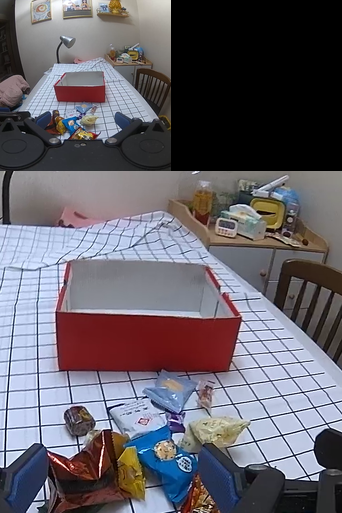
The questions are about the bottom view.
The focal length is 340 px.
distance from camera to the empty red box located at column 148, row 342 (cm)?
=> 52
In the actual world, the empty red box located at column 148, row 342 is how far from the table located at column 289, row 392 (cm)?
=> 26
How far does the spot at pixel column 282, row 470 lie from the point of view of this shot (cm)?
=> 42
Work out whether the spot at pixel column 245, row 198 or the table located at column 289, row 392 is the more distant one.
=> spot at pixel column 245, row 198
